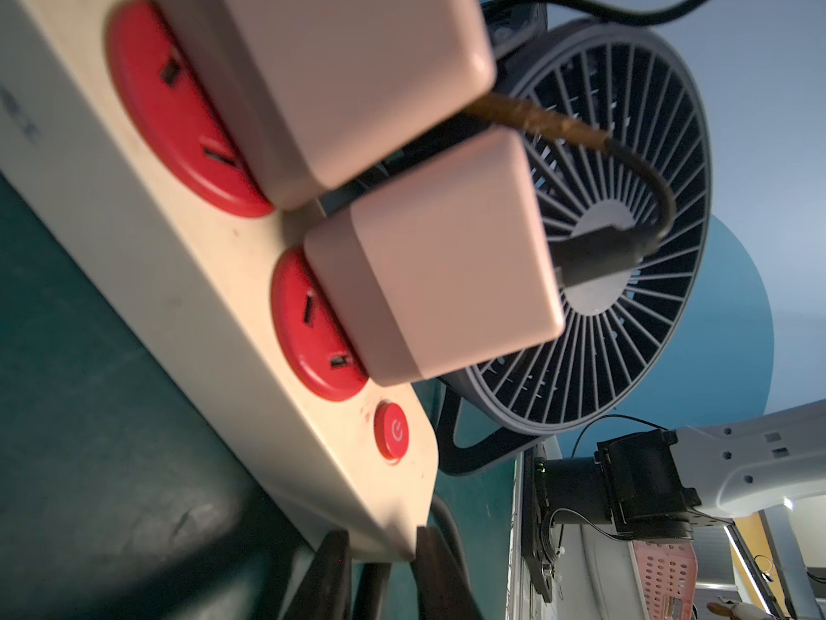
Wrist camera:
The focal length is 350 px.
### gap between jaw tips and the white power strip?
8 cm

